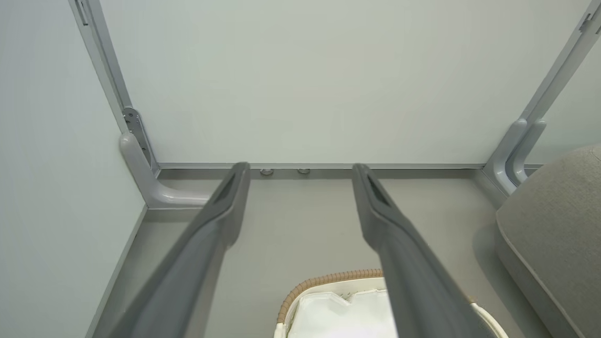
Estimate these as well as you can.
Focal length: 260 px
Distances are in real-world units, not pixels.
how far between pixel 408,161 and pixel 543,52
381 mm
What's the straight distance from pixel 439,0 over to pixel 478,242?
561 mm
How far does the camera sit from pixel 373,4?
451 mm
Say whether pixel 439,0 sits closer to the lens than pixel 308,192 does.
yes
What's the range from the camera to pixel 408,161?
725 mm
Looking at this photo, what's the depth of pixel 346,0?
441 mm
